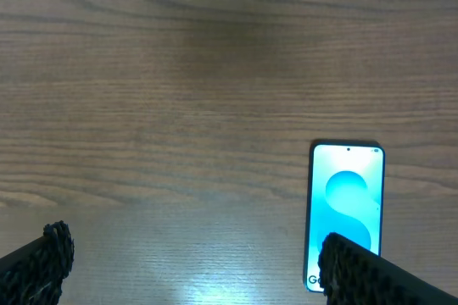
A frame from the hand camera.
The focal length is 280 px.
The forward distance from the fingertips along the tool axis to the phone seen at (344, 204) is 165 mm.
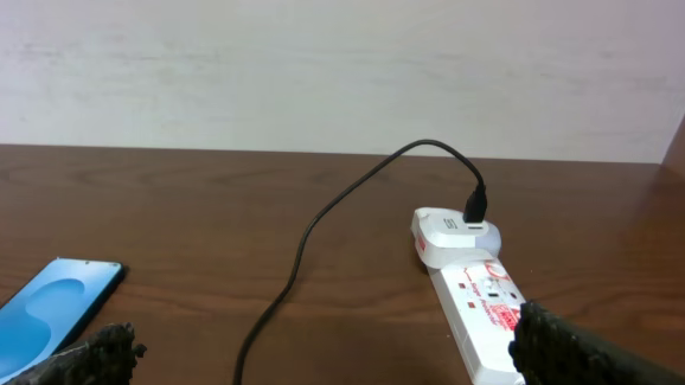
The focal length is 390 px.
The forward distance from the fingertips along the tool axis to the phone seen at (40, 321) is 163 mm.
